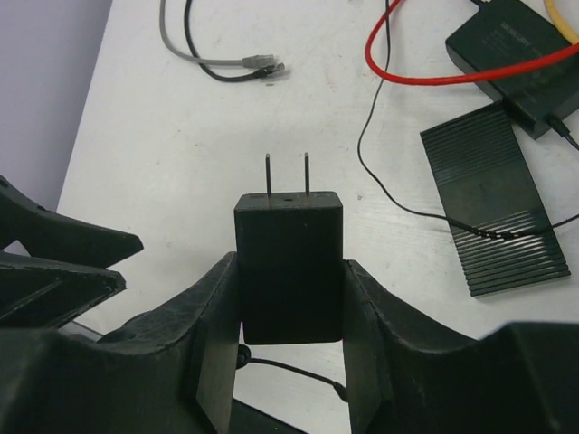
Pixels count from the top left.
What depth does the camera see the surface at (446, 302) at (cm)? No need to be exact. Use a full sentence.
The photo places the surface at (446, 302) at a depth of 31 centimeters.

Looking at this photo, is the ribbed black box at (494, 210) farther from the camera than the black wall adapter at (289, 226)?
Yes

Looking at this photo, is the surface at (166, 19) farther from the camera than the surface at (468, 23)?
Yes

From where this photo was taken, how far away is the surface at (473, 202) (cm)? No need to be exact. Use a full sentence.
The camera depth at the surface at (473, 202) is 29 centimeters.

